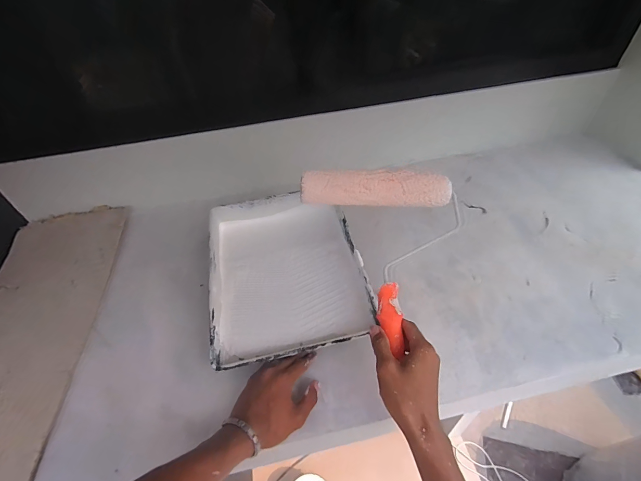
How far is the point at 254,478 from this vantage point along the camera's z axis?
87.37 inches

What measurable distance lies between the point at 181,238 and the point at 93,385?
332mm

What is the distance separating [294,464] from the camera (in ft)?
7.375

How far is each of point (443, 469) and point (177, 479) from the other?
0.879 ft

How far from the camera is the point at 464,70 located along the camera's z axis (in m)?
0.911

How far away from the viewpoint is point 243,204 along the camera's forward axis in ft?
2.298

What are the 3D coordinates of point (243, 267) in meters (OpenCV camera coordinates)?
(-0.157, 0.054, 0.634)

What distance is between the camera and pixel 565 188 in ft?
2.656

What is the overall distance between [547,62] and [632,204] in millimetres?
442

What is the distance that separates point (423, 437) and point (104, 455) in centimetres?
42.7

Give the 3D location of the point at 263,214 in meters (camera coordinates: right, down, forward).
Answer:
(-0.130, -0.059, 0.704)

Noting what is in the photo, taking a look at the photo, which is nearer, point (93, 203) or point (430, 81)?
point (93, 203)

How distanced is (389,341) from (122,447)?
40.2cm

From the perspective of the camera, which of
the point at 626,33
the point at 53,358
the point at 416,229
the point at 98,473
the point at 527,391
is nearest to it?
the point at 98,473

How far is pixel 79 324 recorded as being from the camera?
57.8 cm

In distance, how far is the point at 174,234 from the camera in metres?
0.736

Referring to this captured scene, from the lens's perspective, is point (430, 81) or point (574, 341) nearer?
point (574, 341)

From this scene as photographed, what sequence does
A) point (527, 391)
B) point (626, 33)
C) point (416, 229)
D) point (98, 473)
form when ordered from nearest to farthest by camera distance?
point (98, 473), point (527, 391), point (416, 229), point (626, 33)

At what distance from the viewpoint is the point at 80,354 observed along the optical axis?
0.539 meters

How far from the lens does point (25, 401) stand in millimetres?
478

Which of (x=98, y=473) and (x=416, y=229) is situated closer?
(x=98, y=473)

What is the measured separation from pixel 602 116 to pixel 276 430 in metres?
1.105

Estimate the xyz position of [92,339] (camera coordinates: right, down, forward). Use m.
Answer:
(-0.410, 0.178, 0.562)
